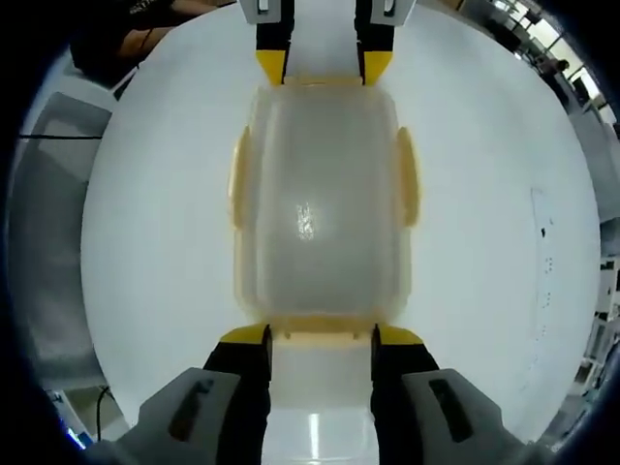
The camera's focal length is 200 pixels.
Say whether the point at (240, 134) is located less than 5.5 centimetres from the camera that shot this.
no
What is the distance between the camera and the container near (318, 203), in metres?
0.130 metres
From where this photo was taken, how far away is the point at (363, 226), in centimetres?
12.8 centimetres
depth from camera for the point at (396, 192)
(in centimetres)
12.9 centimetres
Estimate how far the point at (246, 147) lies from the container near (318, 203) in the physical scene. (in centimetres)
6.8 centimetres
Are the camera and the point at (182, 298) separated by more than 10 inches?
no
